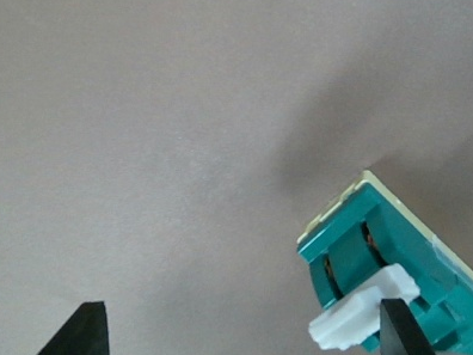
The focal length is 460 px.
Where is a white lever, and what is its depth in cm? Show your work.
Pixel: (357, 314)
Edge pixels: (319, 344), (410, 277)
Apparent size = sqrt((410 - 319)**2 + (344 - 277)**2) = 113 px
Real size ~ 4.4 cm
Distance from the camera = focal length * real size / apparent size = 460 * 4.4 / 113 = 17.9 cm
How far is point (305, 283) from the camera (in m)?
0.233
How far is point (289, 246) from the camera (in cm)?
23.0
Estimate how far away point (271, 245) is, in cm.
23.2
